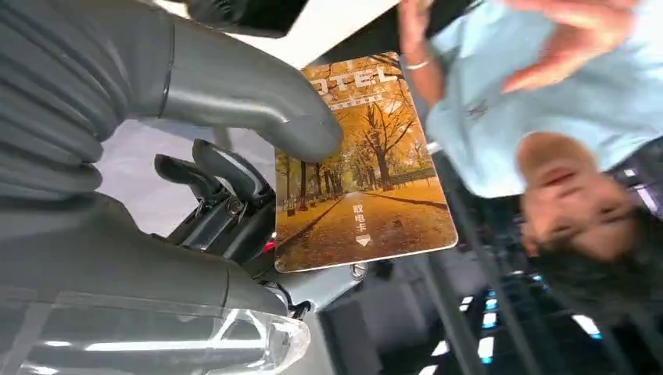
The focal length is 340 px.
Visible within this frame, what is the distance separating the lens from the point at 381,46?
68.5 cm
